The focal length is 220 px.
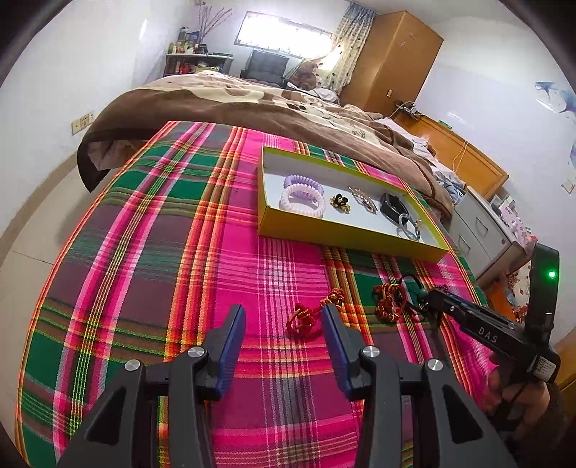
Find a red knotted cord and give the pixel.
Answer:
(306,317)

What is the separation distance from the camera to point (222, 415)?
0.327 ft

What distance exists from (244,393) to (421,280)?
0.805ft

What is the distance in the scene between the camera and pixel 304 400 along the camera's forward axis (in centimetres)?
12.1

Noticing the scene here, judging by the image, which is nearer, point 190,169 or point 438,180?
point 190,169

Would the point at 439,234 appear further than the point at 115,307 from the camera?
Yes

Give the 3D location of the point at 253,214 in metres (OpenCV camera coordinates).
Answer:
(-0.033, -0.039, 0.226)

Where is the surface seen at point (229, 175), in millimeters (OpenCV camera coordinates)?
(-71, -97, 264)

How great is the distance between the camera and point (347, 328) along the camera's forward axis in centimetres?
9.4

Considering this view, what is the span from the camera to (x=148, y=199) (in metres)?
0.191

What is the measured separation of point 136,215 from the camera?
0.571ft

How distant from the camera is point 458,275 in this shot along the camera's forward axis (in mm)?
293

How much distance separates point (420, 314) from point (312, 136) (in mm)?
708

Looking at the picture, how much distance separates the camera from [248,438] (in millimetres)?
94

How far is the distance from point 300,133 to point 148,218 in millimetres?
681

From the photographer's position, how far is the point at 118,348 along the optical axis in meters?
0.100

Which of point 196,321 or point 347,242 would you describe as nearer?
point 196,321

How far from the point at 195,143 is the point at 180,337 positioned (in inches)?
11.68
